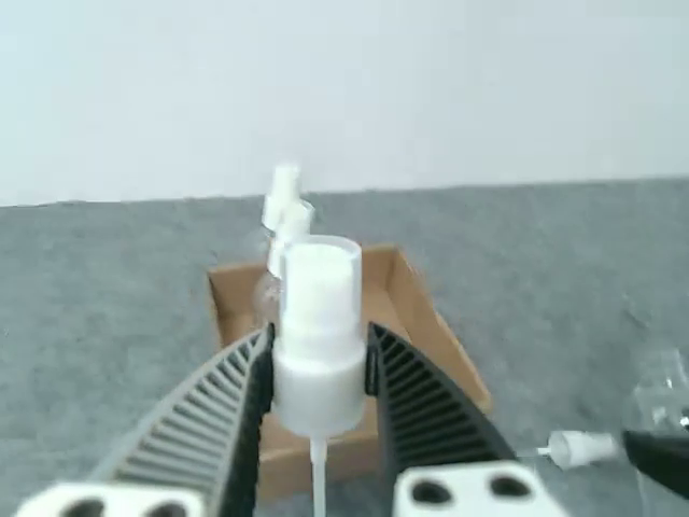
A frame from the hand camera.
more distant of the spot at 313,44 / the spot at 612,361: The spot at 313,44
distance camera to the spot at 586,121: 54.2 cm
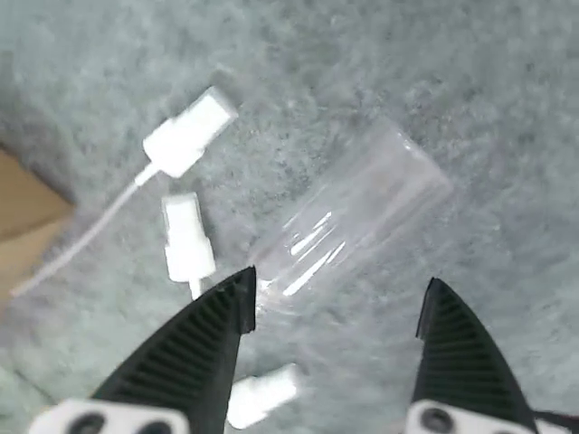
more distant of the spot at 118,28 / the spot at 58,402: The spot at 58,402
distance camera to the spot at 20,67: 20.4 cm
